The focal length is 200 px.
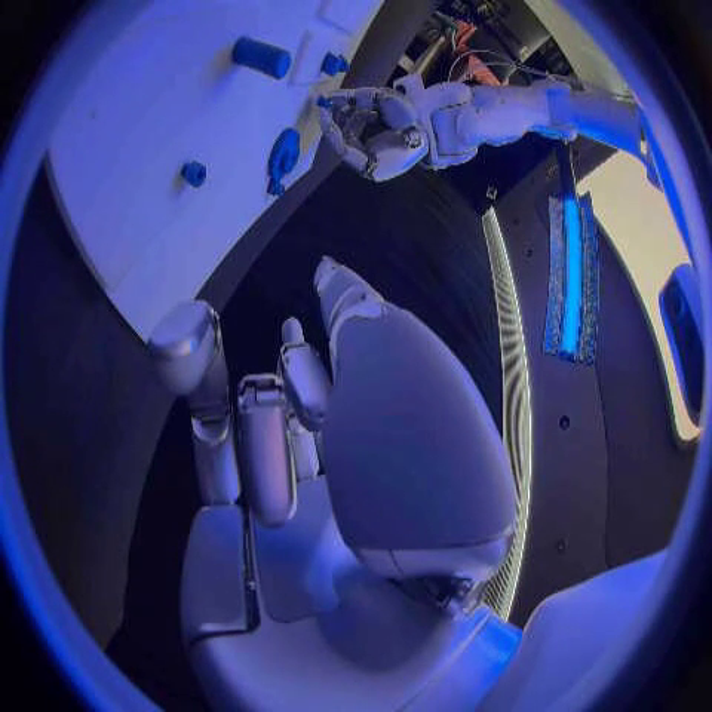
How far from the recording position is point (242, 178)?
169mm

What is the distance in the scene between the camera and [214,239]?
0.18m

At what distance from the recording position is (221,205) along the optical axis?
16.2 cm

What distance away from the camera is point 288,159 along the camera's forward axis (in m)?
0.22

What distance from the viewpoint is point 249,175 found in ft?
0.59

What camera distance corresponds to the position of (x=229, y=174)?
143 mm
